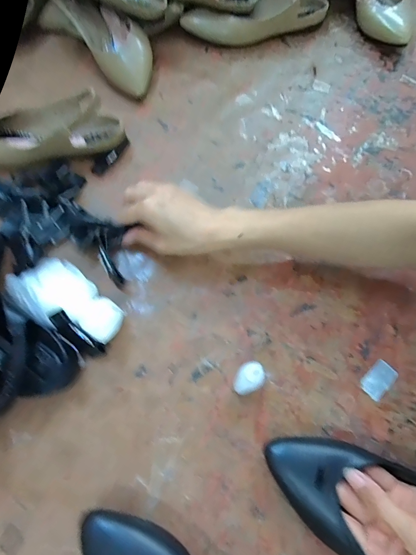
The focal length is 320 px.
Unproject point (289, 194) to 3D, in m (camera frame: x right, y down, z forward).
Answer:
(0.108, -0.111, 0.430)

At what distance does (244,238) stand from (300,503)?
246 mm

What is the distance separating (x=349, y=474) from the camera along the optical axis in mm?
282

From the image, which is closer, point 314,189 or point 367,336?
point 367,336

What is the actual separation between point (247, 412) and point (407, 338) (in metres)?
0.196

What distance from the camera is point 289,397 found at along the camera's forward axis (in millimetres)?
340

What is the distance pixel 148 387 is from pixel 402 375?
10.60 inches

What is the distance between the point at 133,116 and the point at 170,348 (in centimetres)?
34.6

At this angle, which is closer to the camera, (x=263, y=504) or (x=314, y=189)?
(x=263, y=504)

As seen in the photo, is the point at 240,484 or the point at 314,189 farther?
the point at 314,189

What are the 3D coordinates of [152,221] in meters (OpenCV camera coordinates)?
(-0.058, -0.059, 0.338)

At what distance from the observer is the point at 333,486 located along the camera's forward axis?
0.931ft

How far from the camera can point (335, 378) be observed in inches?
13.69

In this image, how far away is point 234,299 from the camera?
37.8cm

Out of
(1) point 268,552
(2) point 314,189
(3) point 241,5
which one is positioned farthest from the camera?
(3) point 241,5

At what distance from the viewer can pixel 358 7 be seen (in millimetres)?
560

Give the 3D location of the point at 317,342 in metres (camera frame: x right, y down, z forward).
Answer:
(0.121, 0.071, 0.361)

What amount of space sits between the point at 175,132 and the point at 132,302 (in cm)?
26.3

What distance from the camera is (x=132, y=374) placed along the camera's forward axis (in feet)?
1.137

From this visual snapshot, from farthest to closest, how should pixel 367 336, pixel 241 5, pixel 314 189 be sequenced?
pixel 241 5 > pixel 314 189 > pixel 367 336

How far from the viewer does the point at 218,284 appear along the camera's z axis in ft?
1.258

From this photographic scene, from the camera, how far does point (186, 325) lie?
1.199ft

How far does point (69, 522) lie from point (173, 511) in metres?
0.096
